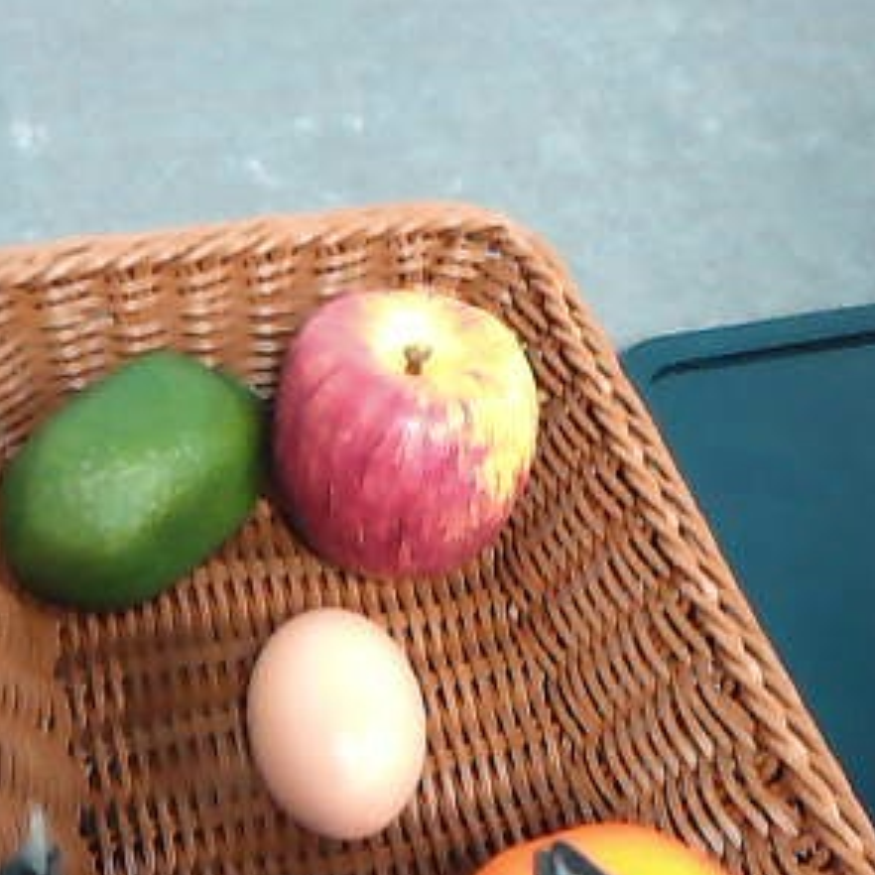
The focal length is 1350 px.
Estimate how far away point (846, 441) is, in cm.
44.3
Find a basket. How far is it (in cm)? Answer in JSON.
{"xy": [605, 683], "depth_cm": 35.3}
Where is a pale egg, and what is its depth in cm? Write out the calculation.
Location: (334, 706)
Opposite edges: (336, 611), (336, 837)
Apparent size = 837 - 611 = 226 px
Actual size ~ 5.5 cm
Depth = focal length * actual size / apparent size = 1350 * 5.5 / 226 = 32.9 cm
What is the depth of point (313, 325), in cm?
35.1
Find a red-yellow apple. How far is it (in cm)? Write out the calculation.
Location: (406, 388)
Opposite edges: (406, 290), (406, 572)
Apparent size = 572 - 290 = 282 px
Actual size ~ 7.5 cm
Depth = focal length * actual size / apparent size = 1350 * 7.5 / 282 = 35.9 cm
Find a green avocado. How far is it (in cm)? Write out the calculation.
Location: (141, 474)
Opposite edges: (19, 574), (249, 390)
Apparent size = sqrt((249 - 19)**2 + (574 - 390)**2) = 295 px
Actual size ~ 7.8 cm
Depth = focal length * actual size / apparent size = 1350 * 7.8 / 295 = 35.7 cm
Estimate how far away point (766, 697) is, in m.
0.32
